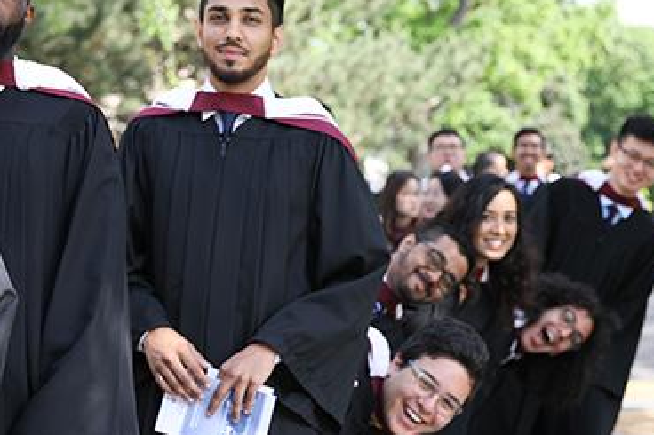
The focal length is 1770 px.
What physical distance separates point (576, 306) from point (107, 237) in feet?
11.4

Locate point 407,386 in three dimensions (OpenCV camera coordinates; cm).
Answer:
(26, 54, 566)

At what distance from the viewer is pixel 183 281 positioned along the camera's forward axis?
4668 mm

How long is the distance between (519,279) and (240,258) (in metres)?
2.55

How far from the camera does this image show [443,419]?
5.71 meters

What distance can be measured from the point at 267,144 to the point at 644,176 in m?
3.19

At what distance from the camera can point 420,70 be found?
130ft

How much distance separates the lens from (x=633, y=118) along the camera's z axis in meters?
7.49

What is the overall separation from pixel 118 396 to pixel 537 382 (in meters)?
3.79

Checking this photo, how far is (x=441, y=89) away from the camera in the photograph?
1682 inches

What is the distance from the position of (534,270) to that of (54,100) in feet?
10.4

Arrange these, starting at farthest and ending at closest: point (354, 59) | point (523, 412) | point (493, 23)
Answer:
point (493, 23)
point (354, 59)
point (523, 412)

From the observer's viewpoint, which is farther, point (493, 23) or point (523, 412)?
point (493, 23)

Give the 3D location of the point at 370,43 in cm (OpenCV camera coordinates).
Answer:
(91, -366, 3725)

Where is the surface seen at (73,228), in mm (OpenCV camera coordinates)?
(-592, 25, 4123)

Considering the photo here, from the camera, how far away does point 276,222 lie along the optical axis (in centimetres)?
471

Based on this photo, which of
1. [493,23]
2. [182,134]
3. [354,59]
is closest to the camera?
[182,134]

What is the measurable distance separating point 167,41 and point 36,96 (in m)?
16.6

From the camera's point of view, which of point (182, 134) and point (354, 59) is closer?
point (182, 134)

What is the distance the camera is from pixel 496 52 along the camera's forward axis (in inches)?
1903

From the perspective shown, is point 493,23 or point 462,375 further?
point 493,23

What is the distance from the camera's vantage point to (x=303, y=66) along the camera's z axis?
3434 centimetres

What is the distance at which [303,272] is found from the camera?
188 inches
